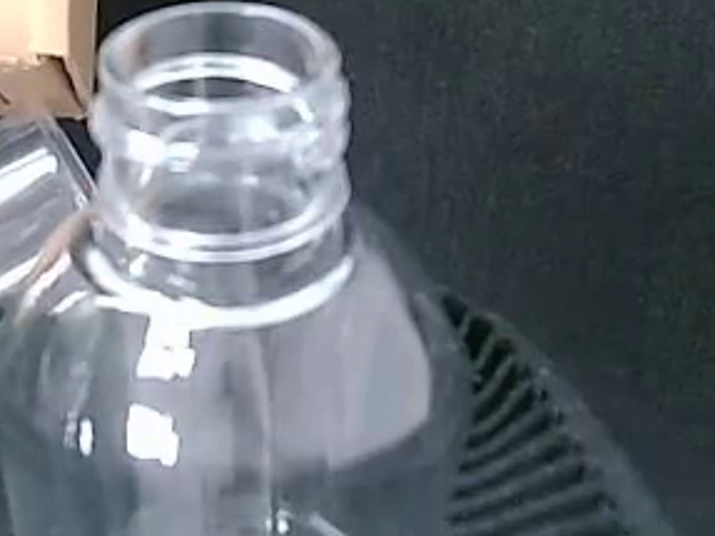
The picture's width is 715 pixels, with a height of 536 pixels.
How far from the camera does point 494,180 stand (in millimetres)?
259

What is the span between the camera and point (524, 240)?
0.846ft

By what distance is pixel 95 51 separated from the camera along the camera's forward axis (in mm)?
248

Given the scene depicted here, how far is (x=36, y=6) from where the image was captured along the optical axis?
0.199m

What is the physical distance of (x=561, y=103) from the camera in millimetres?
262

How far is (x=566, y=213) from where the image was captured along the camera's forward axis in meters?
0.260

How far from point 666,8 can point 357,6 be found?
0.071 metres

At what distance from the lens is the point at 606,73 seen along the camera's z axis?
26.4cm

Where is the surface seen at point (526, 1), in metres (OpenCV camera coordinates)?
(0.039, -0.062, 0.263)

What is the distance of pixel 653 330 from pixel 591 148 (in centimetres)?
4.2

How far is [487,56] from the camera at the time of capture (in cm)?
26.1

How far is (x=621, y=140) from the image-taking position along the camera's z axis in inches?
10.33

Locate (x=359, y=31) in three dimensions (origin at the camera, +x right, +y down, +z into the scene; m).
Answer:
(0.001, -0.054, 0.259)

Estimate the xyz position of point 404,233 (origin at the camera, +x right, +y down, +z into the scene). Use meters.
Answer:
(0.011, -0.008, 0.256)

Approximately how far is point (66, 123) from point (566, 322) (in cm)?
12.0
